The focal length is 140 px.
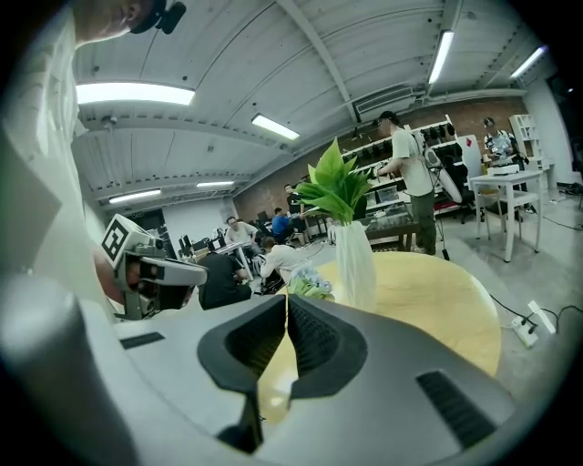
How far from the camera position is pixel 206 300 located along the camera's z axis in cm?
112.0

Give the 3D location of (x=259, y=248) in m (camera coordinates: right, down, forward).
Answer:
(-0.640, 0.410, 2.819)

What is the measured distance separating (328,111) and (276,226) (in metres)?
3.11

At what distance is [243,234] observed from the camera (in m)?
2.86

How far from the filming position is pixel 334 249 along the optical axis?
2727 millimetres

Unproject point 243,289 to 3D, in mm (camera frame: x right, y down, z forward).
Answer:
(-521, 687, 1442)

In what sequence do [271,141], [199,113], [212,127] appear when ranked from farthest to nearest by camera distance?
1. [271,141]
2. [212,127]
3. [199,113]

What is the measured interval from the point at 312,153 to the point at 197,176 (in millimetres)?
3437

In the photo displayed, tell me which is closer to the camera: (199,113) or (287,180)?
(199,113)

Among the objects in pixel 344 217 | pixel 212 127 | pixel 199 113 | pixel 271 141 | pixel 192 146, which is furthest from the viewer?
pixel 271 141

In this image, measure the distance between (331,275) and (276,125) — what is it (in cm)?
255.9

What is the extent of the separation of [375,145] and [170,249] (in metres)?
6.68

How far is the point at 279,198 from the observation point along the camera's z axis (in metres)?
4.59

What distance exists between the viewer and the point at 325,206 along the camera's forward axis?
0.710 ft

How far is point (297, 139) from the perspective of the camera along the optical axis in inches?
134.89

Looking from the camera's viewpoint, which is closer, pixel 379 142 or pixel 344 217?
pixel 344 217

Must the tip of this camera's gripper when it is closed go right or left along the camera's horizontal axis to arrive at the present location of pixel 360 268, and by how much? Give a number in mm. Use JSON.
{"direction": "right", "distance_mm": 134}

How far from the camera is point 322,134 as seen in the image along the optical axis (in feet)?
10.79

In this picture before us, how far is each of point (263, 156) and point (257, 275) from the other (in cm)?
338.7

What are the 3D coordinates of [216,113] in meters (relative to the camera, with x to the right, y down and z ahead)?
(-1.179, -1.867, 1.662)

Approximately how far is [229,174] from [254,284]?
3.77m

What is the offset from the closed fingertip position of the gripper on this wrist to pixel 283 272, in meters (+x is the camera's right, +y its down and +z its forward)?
(-0.065, 0.461, 1.483)

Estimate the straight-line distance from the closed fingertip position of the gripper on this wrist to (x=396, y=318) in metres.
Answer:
0.29

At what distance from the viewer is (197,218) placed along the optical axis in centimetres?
463.5

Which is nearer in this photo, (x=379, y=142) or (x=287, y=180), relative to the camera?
(x=379, y=142)

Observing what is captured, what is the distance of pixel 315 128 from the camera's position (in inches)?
119.88

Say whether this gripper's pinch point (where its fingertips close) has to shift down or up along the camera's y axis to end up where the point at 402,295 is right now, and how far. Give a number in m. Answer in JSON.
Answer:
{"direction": "down", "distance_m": 0.110}
